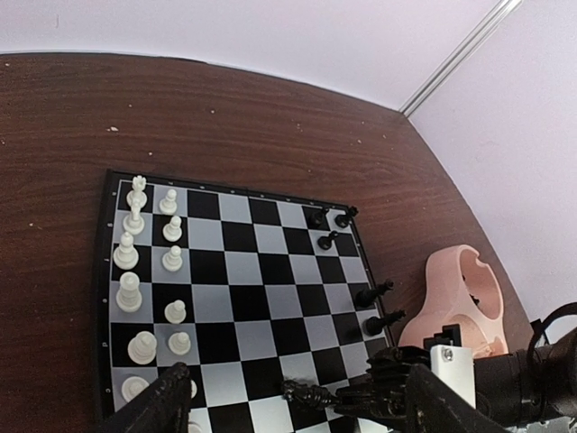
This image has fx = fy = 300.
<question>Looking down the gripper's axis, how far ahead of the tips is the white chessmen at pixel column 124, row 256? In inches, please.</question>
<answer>Around 4.2 inches.</answer>
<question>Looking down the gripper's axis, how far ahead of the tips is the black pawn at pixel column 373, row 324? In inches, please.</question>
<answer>Around 6.2 inches.</answer>
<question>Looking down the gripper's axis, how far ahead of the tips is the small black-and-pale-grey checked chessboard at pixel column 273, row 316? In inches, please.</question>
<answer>Around 5.1 inches.</answer>
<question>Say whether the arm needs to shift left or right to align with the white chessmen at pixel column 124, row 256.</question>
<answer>Left.</answer>
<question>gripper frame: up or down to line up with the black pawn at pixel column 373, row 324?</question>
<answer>Down.</answer>
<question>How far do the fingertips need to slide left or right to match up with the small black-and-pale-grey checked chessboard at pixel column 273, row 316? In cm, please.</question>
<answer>Left 2.2 centimeters.</answer>
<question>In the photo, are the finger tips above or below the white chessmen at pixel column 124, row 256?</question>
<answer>Below.</answer>
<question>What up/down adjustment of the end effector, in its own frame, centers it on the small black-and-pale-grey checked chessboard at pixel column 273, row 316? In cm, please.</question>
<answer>Down 8.5 centimeters.</answer>
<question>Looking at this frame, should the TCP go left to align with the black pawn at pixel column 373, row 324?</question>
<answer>No.</answer>
